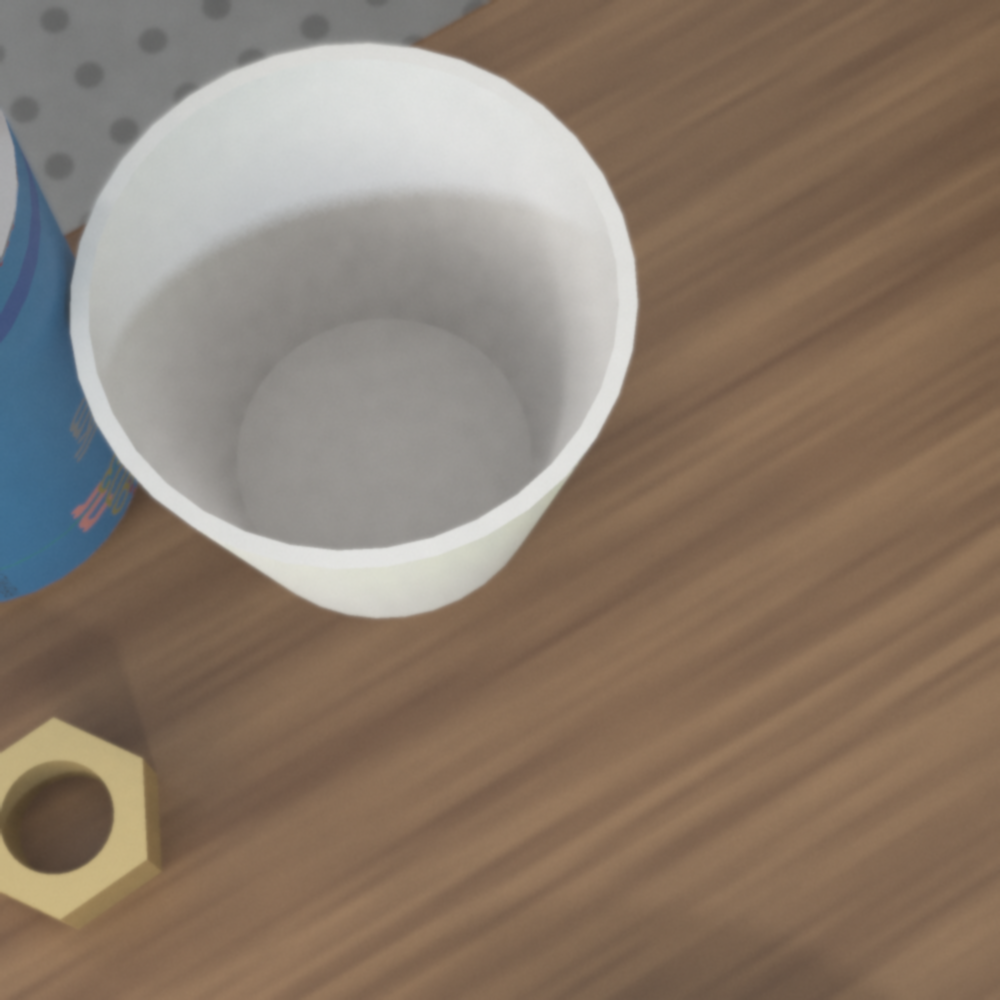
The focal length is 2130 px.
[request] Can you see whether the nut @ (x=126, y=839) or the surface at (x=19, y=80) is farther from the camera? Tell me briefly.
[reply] The surface at (x=19, y=80) is further away.
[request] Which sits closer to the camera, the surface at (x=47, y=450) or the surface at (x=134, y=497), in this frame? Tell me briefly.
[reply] Pretty sure it's the surface at (x=47, y=450).
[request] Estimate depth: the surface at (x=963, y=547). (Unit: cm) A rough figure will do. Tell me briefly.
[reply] It's about 42 cm away.
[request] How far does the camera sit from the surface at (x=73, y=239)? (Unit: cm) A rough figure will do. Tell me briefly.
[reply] Estimated at 44 cm.
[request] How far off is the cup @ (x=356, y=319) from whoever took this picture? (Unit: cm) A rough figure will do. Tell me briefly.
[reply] Approximately 43 cm.
